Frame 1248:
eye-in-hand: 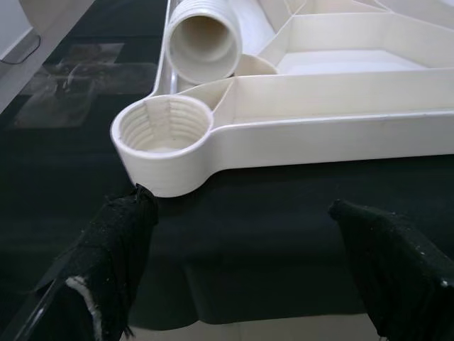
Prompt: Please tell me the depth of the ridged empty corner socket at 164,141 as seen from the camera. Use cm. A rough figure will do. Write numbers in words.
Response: twenty-one centimetres

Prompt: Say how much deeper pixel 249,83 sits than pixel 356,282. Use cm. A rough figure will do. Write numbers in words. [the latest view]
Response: fourteen centimetres

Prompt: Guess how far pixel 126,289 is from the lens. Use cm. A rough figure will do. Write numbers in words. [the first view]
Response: eight centimetres

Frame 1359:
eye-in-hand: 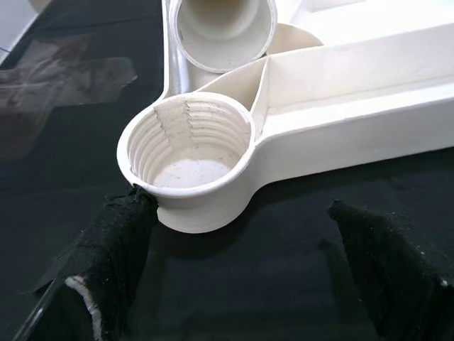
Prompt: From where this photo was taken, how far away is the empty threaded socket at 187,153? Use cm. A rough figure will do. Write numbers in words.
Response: sixteen centimetres

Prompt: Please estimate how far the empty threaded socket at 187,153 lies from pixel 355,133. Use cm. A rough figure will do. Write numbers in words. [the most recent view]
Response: eight centimetres

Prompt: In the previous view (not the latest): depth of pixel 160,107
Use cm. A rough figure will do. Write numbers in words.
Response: twenty centimetres

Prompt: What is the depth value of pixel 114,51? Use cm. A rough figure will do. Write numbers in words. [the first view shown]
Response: thirty-four centimetres

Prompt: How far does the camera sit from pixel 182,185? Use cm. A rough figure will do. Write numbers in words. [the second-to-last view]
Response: nineteen centimetres

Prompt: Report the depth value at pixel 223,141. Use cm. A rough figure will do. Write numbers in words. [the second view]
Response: fifteen centimetres

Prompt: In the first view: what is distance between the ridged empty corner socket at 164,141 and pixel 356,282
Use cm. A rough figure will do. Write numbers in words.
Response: sixteen centimetres

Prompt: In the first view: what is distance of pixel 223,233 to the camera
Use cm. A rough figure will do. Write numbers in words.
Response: eighteen centimetres

